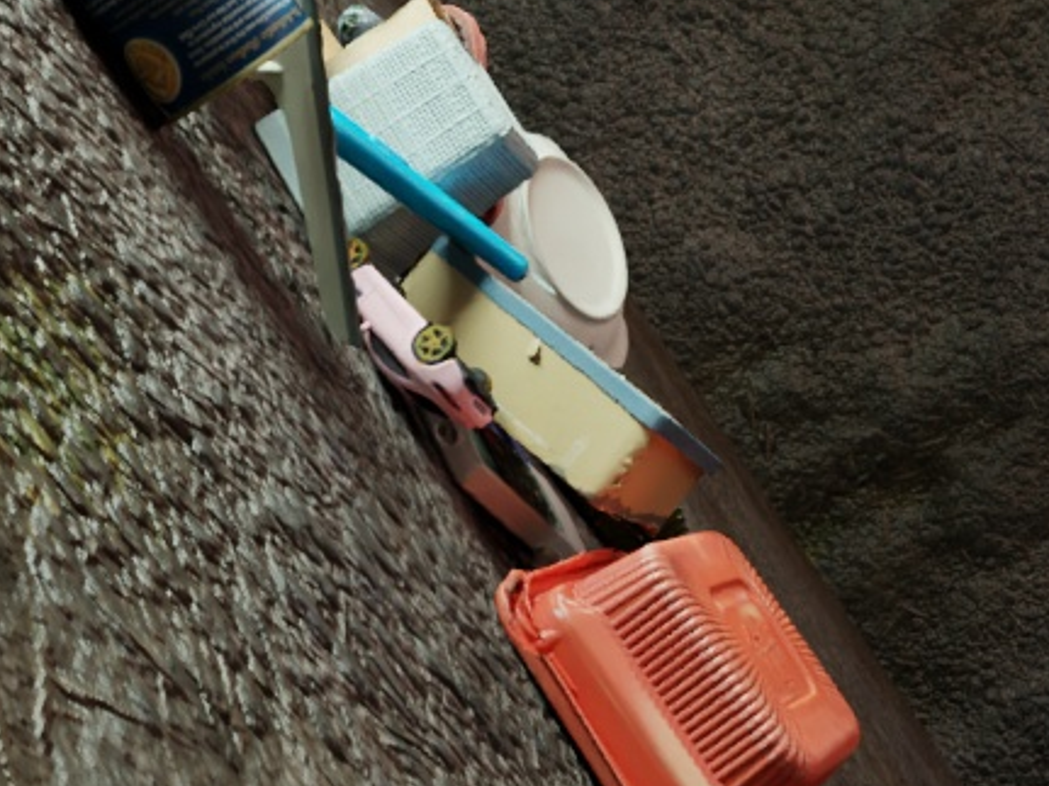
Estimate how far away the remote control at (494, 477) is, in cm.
110.3
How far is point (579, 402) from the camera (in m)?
1.057
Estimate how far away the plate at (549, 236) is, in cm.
140.2
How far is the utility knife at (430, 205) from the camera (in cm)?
108.0
